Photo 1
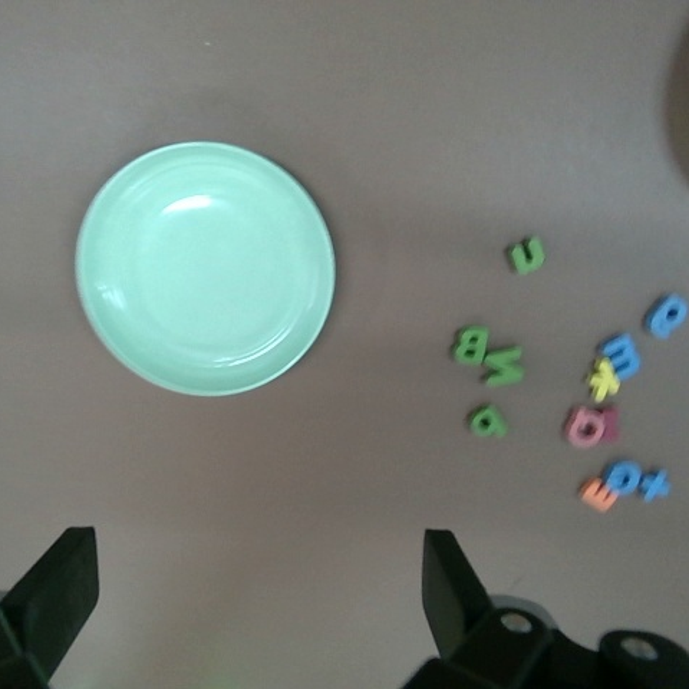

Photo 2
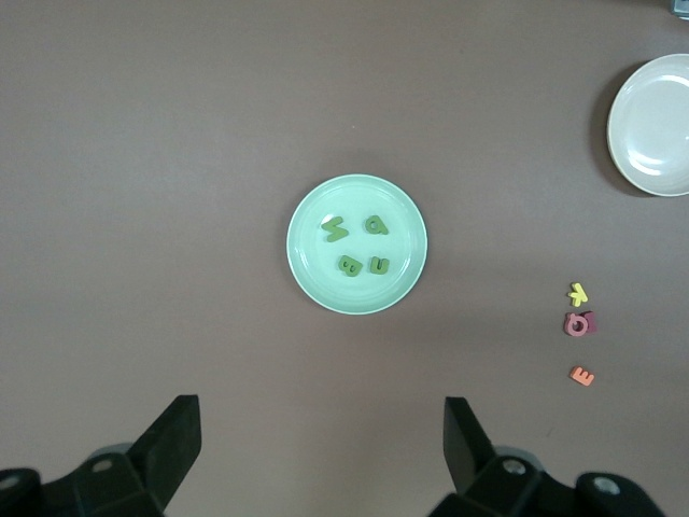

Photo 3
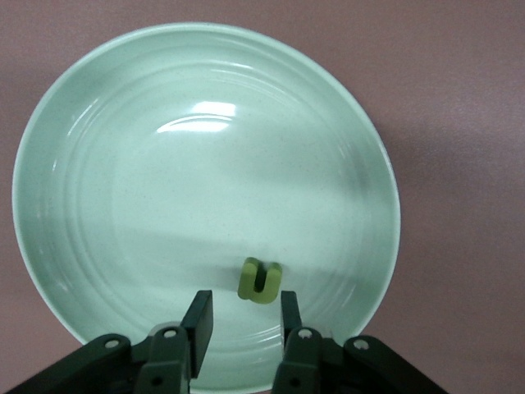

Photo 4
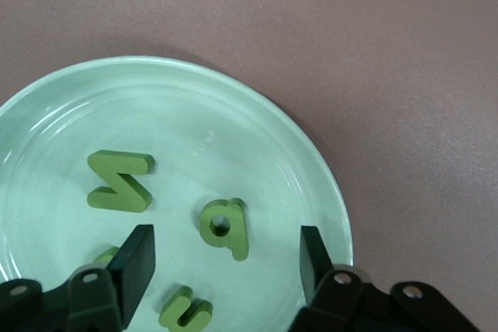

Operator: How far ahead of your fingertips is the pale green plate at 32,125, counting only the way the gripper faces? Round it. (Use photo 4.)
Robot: 0.02 m
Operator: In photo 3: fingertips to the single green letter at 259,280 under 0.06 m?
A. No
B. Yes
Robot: B.
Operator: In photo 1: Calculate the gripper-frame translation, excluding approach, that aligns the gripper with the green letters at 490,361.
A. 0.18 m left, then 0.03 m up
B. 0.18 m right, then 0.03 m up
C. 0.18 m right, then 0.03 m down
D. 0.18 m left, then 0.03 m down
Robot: B.
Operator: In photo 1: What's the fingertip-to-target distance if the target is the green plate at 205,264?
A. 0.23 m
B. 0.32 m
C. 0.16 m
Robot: B.
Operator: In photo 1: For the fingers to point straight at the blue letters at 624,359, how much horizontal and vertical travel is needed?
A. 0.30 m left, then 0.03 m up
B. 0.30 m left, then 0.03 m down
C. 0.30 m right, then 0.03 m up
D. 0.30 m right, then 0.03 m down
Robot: C.
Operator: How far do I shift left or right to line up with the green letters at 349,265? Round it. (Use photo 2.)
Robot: 0.01 m right
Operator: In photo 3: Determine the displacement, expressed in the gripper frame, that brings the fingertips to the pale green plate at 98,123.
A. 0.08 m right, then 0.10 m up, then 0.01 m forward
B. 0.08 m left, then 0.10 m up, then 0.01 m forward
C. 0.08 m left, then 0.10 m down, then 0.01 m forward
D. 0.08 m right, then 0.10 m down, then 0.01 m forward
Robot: B.
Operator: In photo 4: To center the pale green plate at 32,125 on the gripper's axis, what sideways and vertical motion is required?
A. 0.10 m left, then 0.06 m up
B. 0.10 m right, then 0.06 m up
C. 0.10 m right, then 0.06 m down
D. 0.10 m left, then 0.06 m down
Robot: A.
